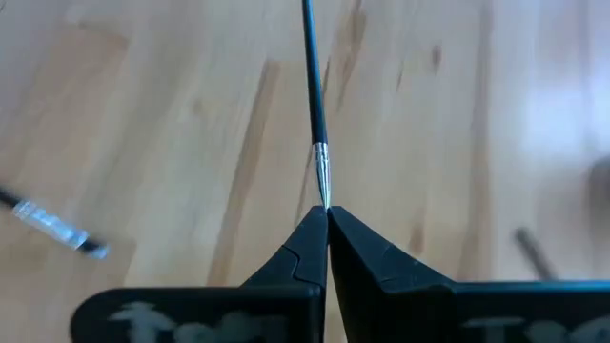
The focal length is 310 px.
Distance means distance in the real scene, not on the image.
the spot at x=524, y=233 distance from the spot at x=236, y=70:
23.6 cm
range to the spot at x=514, y=99:
24.8 cm
camera range to the spot at x=524, y=233:
22.4 cm
